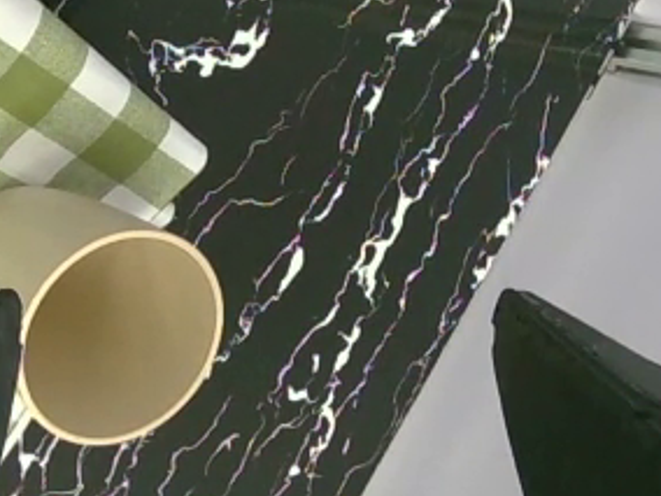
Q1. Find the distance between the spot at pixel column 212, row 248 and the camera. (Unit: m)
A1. Somewhere near 0.46 m.

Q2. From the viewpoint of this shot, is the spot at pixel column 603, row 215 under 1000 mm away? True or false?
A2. True

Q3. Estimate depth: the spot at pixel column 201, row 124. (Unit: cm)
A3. Roughly 43 cm.

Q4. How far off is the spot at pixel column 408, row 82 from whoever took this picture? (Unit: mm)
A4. Somewhere near 509 mm.

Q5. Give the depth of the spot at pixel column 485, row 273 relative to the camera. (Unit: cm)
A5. About 60 cm from the camera.

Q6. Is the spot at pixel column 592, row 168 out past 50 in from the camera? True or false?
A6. False

